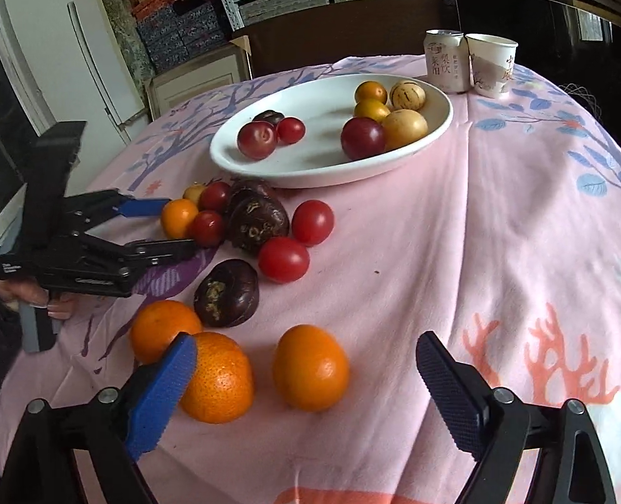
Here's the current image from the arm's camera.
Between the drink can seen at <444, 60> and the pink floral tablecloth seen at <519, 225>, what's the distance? 0.278 m
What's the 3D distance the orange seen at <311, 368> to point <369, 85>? 0.297 m
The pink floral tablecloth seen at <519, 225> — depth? 0.161 m
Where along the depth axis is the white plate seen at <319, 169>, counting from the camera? 0.198 m
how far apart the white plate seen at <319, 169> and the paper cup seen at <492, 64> 0.299 m
